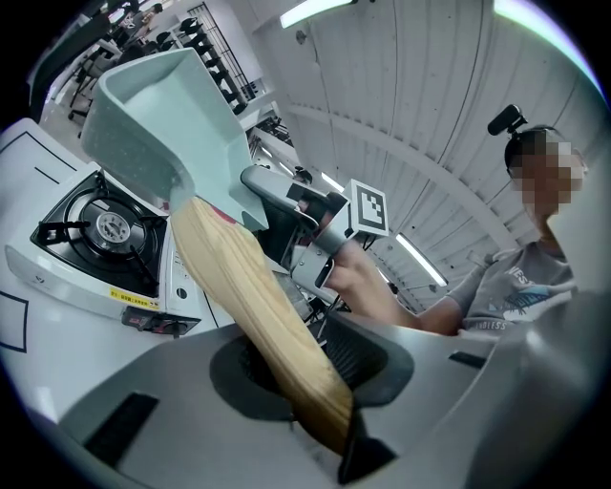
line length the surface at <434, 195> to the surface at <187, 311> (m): 2.51
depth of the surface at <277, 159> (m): 5.01
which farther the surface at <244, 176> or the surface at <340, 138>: surface at <340, 138>
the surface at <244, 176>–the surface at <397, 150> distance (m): 2.16
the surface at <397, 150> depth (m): 1.50
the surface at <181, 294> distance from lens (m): 0.22
